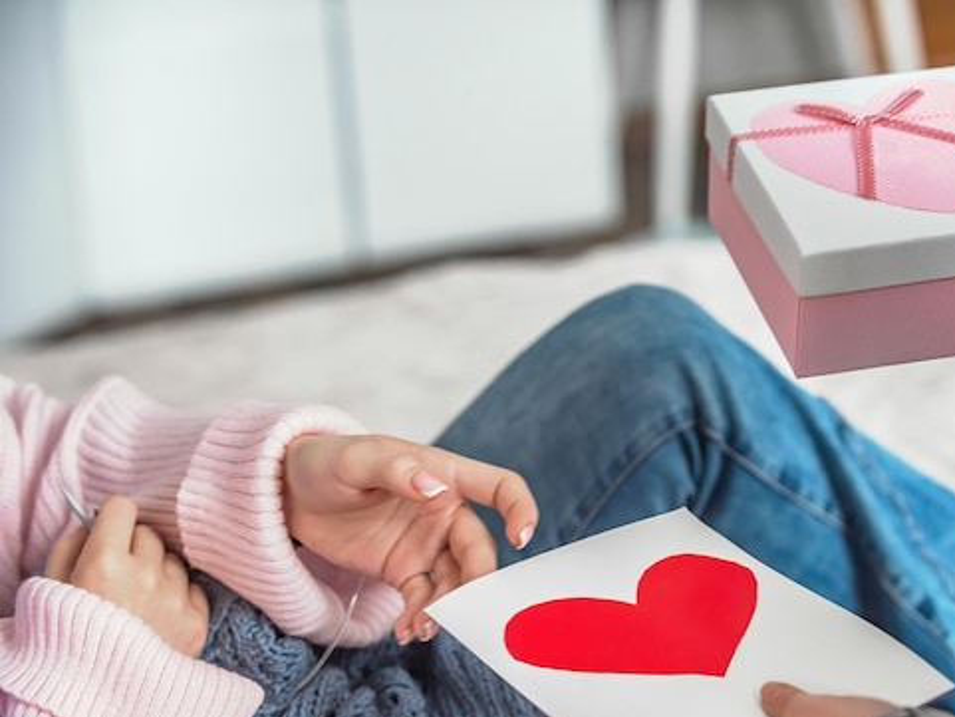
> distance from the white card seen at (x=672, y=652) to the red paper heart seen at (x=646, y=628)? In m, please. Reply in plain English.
The white card seen at (x=672, y=652) and the red paper heart seen at (x=646, y=628) are 0.02 meters apart.
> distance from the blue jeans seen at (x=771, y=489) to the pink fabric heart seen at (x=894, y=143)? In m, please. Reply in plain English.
The blue jeans seen at (x=771, y=489) and the pink fabric heart seen at (x=894, y=143) are 0.31 meters apart.
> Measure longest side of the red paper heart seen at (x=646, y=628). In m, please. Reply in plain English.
The object referred to as the red paper heart seen at (x=646, y=628) is roughly 0.12 meters long.
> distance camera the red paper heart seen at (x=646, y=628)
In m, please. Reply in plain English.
From the lens, the red paper heart seen at (x=646, y=628) is about 1.23 meters away.
